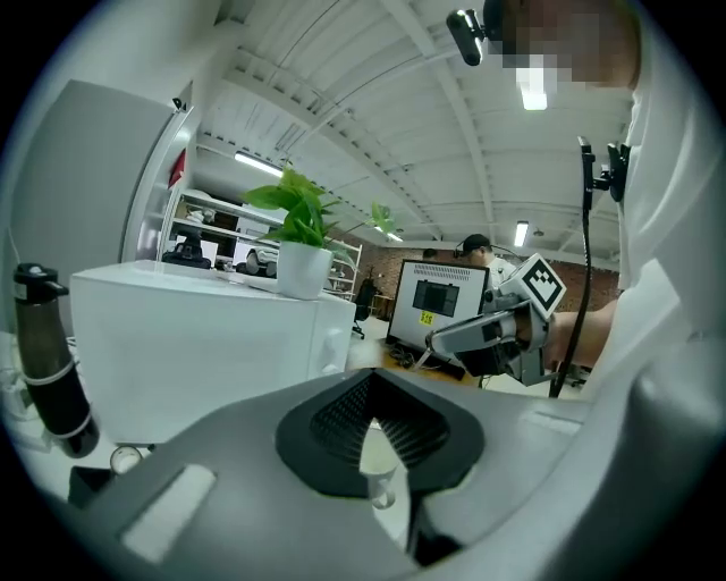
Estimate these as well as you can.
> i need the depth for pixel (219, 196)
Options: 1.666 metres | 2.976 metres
2.976 metres
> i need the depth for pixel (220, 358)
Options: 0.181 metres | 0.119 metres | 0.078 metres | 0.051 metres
0.181 metres
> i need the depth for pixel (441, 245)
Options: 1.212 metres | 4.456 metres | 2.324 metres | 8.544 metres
4.456 metres
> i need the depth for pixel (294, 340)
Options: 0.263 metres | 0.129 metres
0.263 metres
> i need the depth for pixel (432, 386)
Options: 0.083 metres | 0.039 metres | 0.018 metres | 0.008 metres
0.083 metres
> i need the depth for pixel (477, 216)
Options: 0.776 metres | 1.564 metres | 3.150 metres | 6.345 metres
3.150 metres
